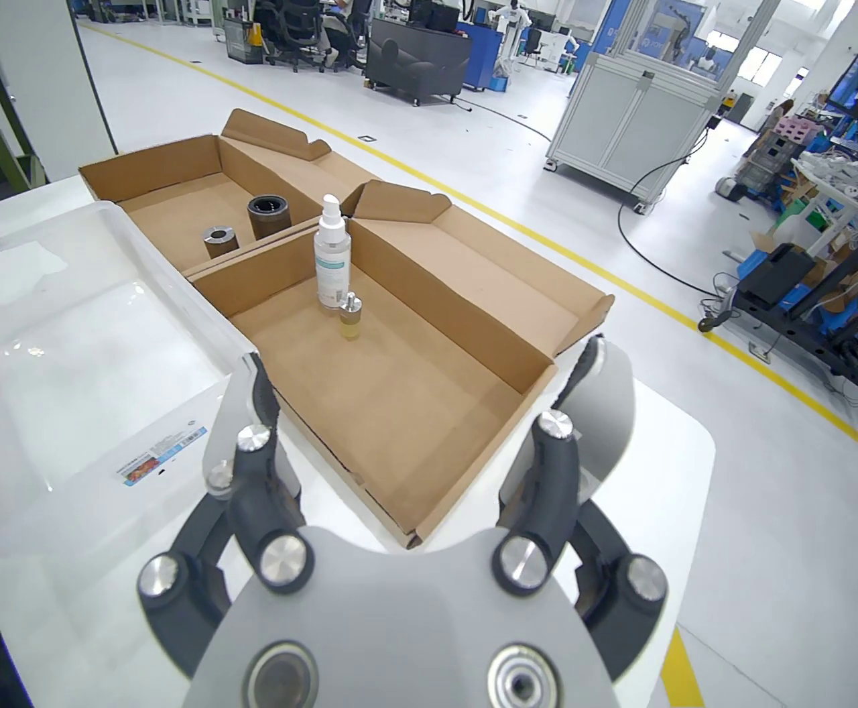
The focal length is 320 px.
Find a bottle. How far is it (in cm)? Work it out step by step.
Pixel: (332, 257)
Endpoints: (314, 252), (350, 252)
Size in the image = 350 - 314 = 36 px
Real size ~ 4.0 cm
Distance from the camera = focal length * real size / size in the image = 320 * 4.0 / 36 = 35.6 cm
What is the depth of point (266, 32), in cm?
335.3
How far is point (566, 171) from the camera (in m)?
2.76
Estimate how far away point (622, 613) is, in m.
0.06
